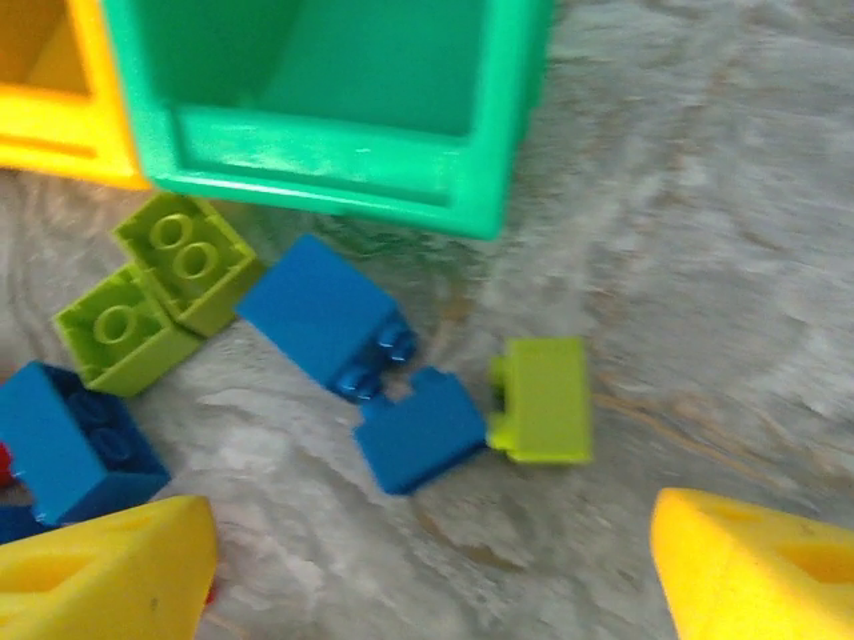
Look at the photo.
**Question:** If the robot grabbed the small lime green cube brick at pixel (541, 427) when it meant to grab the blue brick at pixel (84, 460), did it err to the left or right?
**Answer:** right

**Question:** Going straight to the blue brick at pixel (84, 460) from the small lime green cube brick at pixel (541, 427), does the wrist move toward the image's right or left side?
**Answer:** left

